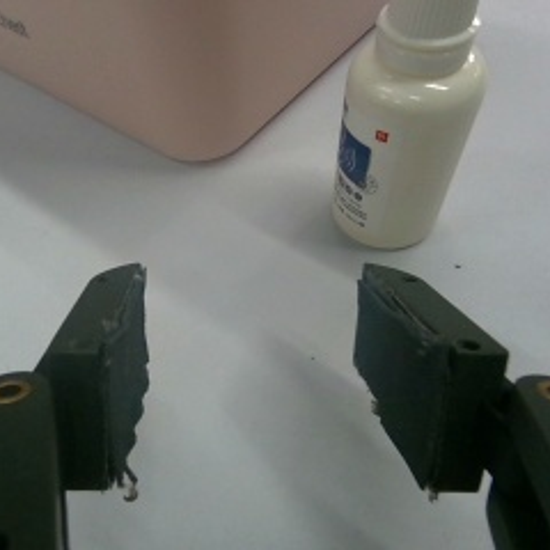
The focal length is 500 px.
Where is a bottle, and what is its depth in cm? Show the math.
Pixel: (406, 129)
Edge pixels: (341, 115), (471, 129)
Size in pixels = √((471 - 341)² + (129 - 115)²) = 131 px
True size ≈ 3.0 cm
Depth = focal length · true size / size in pixels = 500 · 3.0 / 131 = 11.5 cm
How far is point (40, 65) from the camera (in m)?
0.19
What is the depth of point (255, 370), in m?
0.13
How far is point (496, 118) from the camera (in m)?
0.17
